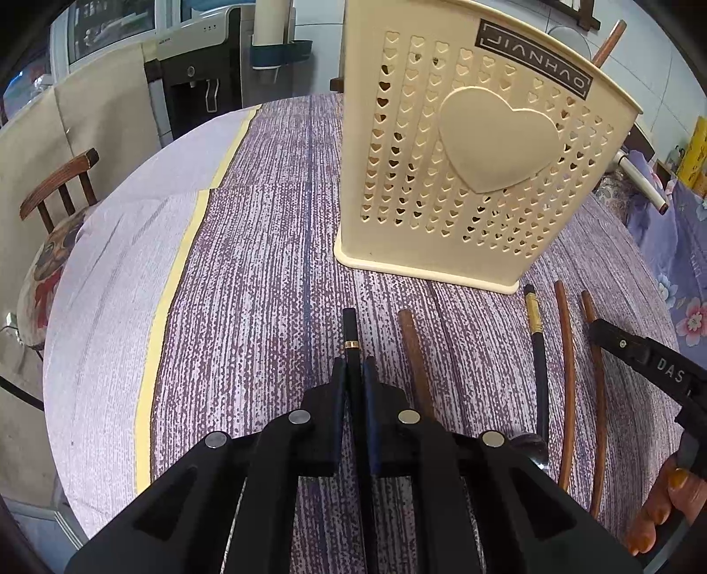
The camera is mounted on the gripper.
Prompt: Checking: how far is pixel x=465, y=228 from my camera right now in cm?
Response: 13.0

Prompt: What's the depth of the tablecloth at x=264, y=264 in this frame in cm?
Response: 16.0

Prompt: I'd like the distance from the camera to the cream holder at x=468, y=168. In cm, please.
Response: 10.0

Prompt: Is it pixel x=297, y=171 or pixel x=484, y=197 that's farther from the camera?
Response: pixel x=297, y=171

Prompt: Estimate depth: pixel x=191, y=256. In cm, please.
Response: 16.0

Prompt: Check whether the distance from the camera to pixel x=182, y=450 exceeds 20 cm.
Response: No

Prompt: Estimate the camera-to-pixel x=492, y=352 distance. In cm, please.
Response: 13.8

